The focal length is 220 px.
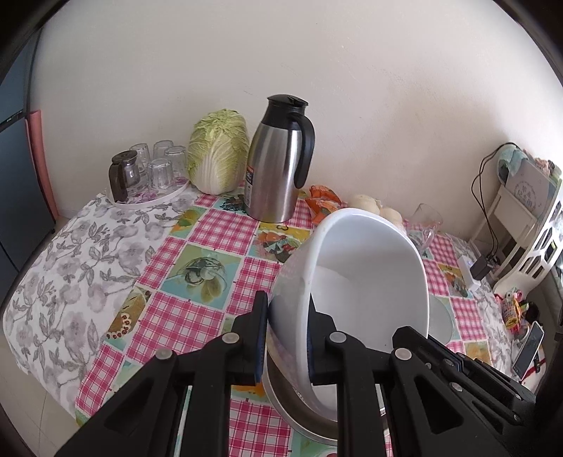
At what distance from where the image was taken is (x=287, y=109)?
342 millimetres

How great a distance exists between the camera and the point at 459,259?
1.631ft

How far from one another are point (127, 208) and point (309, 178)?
0.516 metres

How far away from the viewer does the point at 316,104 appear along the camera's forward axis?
1.570 feet

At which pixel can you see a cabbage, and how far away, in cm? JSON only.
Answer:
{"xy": [218, 151], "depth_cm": 42.0}

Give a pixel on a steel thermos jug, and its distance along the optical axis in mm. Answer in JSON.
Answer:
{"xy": [278, 162], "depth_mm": 400}

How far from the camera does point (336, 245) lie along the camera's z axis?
0.137 meters

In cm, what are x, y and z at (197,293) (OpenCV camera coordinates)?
(-13.3, 8.3, 32.3)

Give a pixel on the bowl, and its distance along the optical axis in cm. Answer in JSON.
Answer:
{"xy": [366, 281], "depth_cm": 15.1}

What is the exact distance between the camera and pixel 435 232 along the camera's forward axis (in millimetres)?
438

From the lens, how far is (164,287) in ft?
1.035

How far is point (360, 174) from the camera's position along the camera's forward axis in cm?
58.9

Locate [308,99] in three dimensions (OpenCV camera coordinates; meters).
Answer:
(0.072, -0.370, 0.471)

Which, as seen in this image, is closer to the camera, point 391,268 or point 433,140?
point 391,268

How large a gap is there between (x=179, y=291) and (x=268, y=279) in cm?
15.4

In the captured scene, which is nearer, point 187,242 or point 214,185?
point 187,242

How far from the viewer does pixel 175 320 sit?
0.279 metres

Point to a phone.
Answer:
(527, 348)

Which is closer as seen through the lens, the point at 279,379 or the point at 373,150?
the point at 279,379

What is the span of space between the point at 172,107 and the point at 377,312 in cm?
71.1
